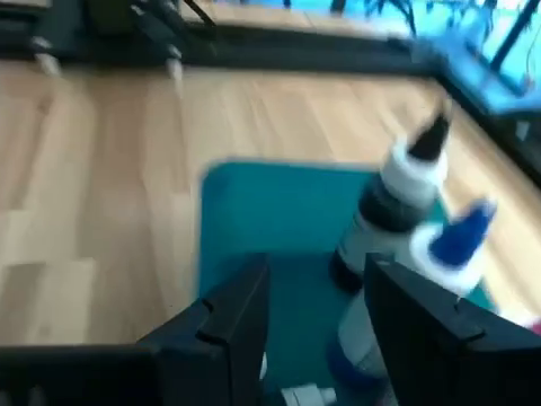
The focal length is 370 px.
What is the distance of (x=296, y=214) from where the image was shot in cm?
21.5

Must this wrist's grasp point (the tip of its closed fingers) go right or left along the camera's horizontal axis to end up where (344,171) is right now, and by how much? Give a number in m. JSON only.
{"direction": "right", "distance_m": 0.024}

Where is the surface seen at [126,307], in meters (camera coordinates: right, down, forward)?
(-0.075, 0.055, 0.195)

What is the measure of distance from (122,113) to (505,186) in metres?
0.34

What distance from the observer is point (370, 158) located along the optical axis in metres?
0.31

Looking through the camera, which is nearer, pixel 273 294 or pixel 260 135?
pixel 273 294

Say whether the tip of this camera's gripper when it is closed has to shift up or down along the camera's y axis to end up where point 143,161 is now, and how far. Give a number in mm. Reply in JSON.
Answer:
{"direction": "up", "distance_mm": 49}

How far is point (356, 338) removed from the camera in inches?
6.23

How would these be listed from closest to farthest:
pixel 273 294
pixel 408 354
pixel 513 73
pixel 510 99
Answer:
pixel 408 354 → pixel 273 294 → pixel 510 99 → pixel 513 73

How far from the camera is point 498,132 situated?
14.01 inches

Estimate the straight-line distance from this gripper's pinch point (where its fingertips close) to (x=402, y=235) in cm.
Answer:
8.3

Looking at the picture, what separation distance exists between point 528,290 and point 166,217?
249 millimetres

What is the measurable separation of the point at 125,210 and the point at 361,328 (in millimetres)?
163

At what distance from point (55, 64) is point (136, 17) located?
82 mm

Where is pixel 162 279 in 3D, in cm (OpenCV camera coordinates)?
(-6.0, 4.3, 20.9)

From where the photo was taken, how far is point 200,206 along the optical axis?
16.9 centimetres

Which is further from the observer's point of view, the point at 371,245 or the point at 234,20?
the point at 234,20

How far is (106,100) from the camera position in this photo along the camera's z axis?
0.31 metres

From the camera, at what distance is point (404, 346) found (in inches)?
3.05

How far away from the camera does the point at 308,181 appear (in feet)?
0.65

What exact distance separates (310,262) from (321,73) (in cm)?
25.2

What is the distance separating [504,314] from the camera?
225 millimetres

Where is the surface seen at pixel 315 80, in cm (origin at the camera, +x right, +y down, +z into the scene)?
(4.8, -13.1, 39.1)

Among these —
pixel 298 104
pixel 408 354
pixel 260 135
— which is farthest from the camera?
pixel 298 104

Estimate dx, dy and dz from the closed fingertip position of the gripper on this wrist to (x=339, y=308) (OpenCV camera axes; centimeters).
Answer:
(2.5, 4.3, 10.3)

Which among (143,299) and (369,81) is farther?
(369,81)
